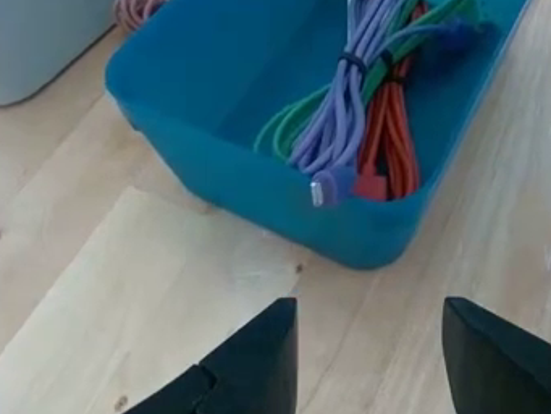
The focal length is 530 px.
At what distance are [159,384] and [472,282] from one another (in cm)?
12.9

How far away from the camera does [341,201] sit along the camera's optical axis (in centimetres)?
16.3

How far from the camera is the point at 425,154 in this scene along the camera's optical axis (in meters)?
0.24

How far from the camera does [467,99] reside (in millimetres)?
251

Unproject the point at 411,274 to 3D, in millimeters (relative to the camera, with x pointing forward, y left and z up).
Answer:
(209, -56, -27)

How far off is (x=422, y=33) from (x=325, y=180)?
120 mm

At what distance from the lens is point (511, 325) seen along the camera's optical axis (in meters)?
0.09

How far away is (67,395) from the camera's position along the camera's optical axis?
0.20 metres

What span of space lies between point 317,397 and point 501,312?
78 millimetres

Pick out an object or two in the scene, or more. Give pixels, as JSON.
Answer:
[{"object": "USB cables", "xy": [367, 81]}]

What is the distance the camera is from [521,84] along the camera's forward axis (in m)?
0.25

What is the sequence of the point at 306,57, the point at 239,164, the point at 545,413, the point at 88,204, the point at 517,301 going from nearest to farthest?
the point at 545,413 → the point at 239,164 → the point at 517,301 → the point at 88,204 → the point at 306,57

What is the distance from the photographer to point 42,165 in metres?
0.26

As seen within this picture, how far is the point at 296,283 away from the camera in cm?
21.4

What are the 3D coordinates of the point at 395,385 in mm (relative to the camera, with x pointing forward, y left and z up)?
(188, -44, -66)

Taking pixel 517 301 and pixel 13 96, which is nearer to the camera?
pixel 517 301

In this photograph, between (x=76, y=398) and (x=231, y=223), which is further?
(x=231, y=223)

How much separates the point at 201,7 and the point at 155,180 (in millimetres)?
80
